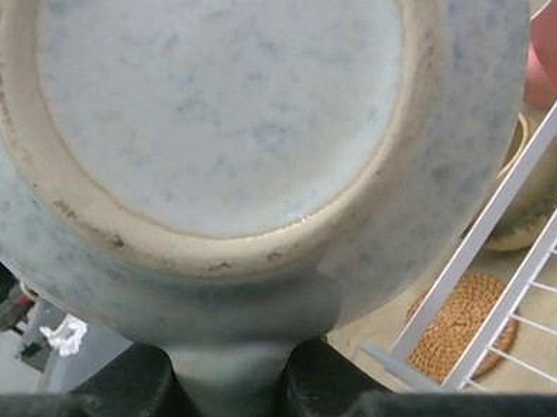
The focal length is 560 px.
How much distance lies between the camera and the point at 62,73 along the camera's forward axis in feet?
0.230

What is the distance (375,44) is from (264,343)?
51 millimetres

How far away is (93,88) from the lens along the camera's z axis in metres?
0.071

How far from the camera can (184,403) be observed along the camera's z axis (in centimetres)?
7.5

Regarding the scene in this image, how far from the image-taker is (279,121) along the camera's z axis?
0.073m

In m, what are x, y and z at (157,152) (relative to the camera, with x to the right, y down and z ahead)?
(-0.016, -0.007, 0.073)

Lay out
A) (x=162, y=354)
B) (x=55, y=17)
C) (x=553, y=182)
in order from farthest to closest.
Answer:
1. (x=553, y=182)
2. (x=162, y=354)
3. (x=55, y=17)

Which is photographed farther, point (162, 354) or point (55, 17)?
point (162, 354)

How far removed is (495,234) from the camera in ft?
1.394

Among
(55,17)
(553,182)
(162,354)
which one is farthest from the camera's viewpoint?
(553,182)

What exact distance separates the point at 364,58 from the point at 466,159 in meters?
0.023

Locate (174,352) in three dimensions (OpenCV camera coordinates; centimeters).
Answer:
(-1.8, 2.4, 9.1)

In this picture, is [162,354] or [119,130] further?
[162,354]

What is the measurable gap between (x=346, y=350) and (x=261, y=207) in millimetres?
473

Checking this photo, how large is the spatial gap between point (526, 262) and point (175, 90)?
0.357m

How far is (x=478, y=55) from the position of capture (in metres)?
0.078

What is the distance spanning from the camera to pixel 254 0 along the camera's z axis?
0.229 ft

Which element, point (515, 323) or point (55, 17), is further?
point (515, 323)

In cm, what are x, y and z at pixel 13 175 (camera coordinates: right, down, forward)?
(-3.7, -0.5, 7.4)

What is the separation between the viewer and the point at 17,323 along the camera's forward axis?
5.990ft

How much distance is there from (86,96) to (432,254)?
0.186 feet

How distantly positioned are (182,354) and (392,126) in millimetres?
50

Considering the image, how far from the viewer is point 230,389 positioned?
9.2 centimetres
